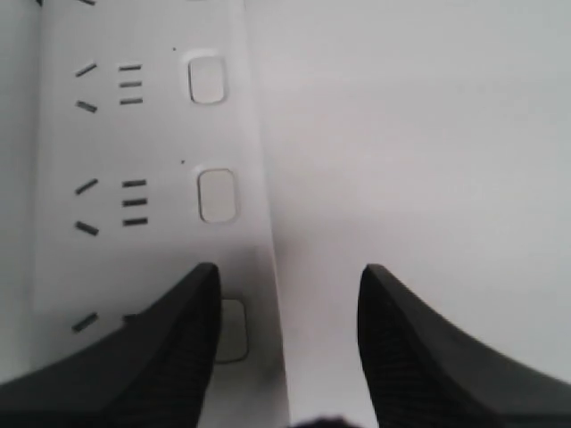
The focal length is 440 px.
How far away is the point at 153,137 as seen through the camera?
144mm

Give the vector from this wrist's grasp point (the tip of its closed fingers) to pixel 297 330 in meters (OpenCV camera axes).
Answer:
(0.003, 0.014, 0.037)

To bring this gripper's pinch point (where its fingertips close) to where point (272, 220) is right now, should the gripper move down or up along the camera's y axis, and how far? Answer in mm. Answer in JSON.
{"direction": "up", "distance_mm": 25}

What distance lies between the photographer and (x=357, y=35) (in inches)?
7.44

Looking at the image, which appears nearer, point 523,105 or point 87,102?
point 87,102

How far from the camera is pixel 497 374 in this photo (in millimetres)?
66

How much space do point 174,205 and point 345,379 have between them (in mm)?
84

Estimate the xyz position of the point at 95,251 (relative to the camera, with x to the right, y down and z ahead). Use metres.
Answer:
(-0.057, 0.017, 0.134)

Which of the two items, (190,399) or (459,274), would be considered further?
(459,274)

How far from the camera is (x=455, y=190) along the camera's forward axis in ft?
0.57

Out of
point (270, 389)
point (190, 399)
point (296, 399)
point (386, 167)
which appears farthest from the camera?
point (386, 167)

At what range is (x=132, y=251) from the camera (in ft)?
0.44

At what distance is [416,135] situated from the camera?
0.18 metres

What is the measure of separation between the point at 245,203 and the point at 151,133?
1.53 inches

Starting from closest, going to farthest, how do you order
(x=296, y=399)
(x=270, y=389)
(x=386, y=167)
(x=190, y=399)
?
(x=190, y=399)
(x=270, y=389)
(x=296, y=399)
(x=386, y=167)

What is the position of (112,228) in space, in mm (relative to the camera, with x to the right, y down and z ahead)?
(-53, 10, 136)

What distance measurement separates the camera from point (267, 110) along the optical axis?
0.18 m

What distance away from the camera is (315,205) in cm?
16.9

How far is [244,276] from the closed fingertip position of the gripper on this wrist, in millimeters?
23

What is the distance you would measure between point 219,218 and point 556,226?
0.422 feet

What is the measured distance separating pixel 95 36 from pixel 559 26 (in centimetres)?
19.1

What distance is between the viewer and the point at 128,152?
0.14 m

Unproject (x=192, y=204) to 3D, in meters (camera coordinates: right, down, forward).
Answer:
(-0.030, 0.002, 0.140)

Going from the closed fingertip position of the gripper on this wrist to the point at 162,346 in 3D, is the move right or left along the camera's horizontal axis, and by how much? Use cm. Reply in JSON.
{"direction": "left", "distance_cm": 2.2}

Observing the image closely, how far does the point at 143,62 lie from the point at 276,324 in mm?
98

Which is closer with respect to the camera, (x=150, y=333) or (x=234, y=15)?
(x=150, y=333)

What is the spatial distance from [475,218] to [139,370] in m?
0.14
